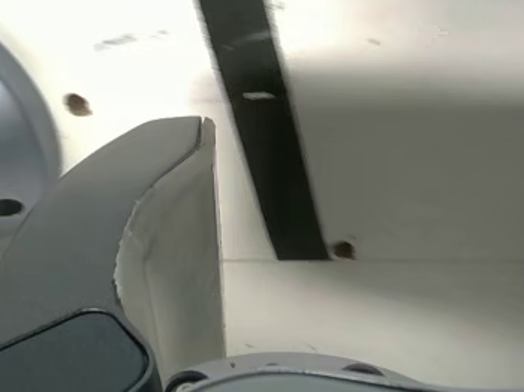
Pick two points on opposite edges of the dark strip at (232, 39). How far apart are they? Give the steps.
True span ≈ 1.9 cm
Endpoints: (210, 46), (271, 27)
Apparent span = √((271 - 210)² + (46 - 27)²) = 64 px
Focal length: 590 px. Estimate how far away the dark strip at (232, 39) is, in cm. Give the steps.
Distance from the camera = focal length × true span / apparent span = 590 × 1.9 / 64 = 17.5 cm
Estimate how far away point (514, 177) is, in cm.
16.8
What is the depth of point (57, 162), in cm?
21.0
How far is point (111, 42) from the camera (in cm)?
17.7
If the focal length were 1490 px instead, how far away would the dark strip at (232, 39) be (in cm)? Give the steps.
Distance from the camera = focal length × true span / apparent span = 1490 × 1.9 / 64 = 44.2 cm
